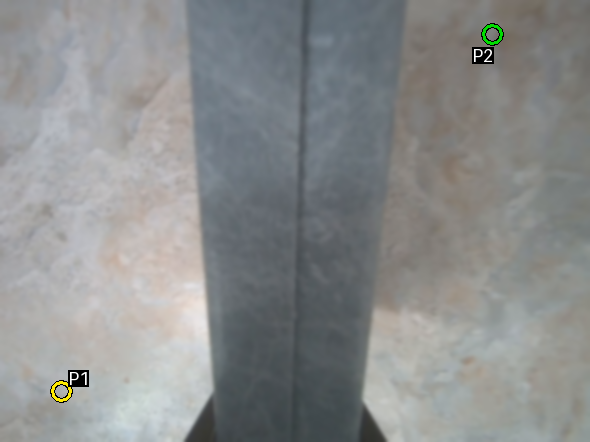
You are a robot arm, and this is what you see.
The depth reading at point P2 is 9.6 centimeters.
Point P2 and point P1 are 27.7 centimeters apart.
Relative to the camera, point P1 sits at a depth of 15.9 centimeters.
